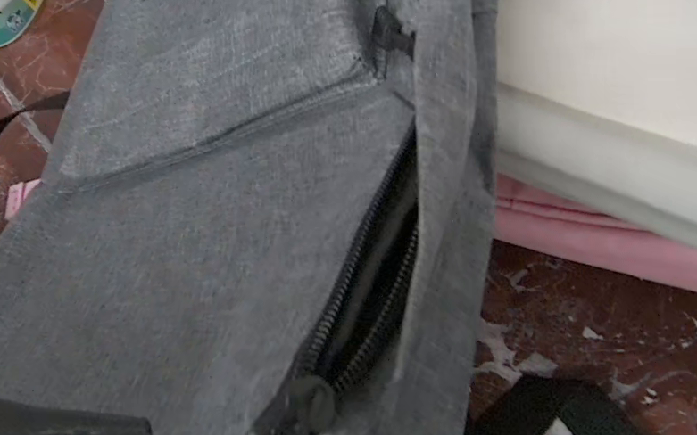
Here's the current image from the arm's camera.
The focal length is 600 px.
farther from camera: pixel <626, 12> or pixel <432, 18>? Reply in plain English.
That would be pixel <626, 12>.
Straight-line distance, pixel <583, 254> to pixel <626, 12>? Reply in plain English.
About 0.102 meters.
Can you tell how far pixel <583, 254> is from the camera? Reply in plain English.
Estimated at 0.285 meters.
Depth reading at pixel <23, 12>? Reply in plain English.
About 0.493 meters.
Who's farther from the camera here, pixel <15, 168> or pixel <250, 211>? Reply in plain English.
My answer is pixel <15, 168>.
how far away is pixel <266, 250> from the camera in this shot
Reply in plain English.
Looks like 0.229 meters.
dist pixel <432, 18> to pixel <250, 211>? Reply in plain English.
Roughly 0.101 meters.
